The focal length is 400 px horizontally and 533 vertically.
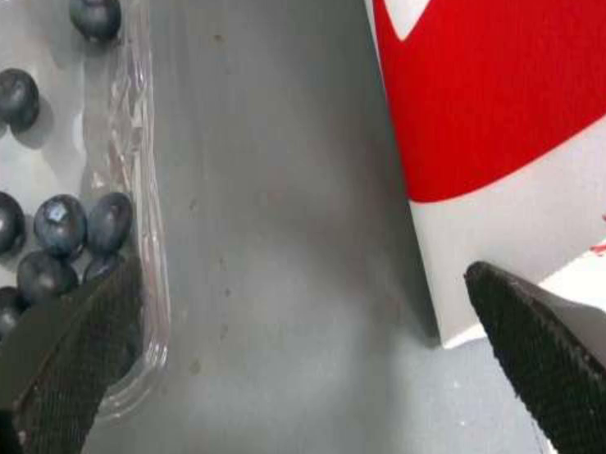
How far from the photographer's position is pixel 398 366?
153 millimetres

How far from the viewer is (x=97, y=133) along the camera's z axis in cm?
16.8

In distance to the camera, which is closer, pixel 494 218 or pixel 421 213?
pixel 494 218

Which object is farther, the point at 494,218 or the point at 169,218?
the point at 169,218

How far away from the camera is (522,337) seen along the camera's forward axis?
10.1 cm

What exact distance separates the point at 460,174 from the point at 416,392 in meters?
0.064

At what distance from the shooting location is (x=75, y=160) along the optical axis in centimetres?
16.2

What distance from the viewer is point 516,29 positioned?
0.327 feet

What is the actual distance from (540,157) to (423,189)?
0.175 ft

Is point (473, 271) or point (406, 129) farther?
point (406, 129)

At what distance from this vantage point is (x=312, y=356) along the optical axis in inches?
5.92

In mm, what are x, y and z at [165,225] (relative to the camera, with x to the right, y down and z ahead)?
(-57, 0, 159)

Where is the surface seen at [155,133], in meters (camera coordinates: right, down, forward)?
(-0.065, -0.031, 0.172)

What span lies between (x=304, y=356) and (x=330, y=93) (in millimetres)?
95

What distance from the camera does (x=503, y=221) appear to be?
112 mm

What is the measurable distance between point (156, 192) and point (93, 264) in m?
0.033

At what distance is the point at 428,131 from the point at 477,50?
3.1cm

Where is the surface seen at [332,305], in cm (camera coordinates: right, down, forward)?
(1.2, 2.3, 15.8)

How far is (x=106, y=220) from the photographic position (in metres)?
0.145

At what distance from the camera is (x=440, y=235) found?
0.142 meters

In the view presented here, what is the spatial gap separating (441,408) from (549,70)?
0.315 feet
